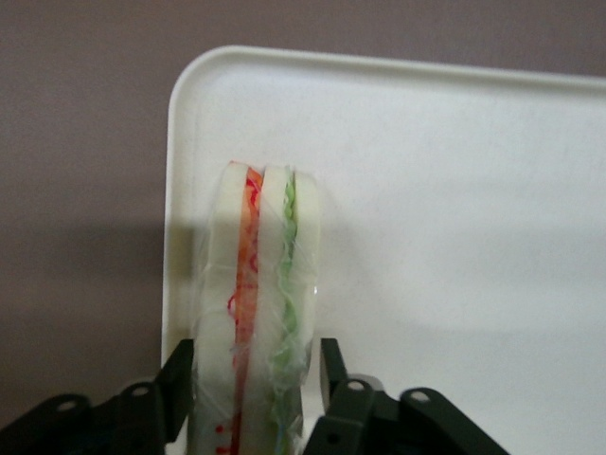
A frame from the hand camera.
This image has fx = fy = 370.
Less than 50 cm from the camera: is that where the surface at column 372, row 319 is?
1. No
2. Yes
2
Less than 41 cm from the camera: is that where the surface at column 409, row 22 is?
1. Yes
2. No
1
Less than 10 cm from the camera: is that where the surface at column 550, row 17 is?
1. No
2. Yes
1
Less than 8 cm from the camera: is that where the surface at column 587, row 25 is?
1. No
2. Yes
1
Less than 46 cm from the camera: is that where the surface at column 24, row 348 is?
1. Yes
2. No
1
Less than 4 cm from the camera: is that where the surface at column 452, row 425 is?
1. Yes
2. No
2
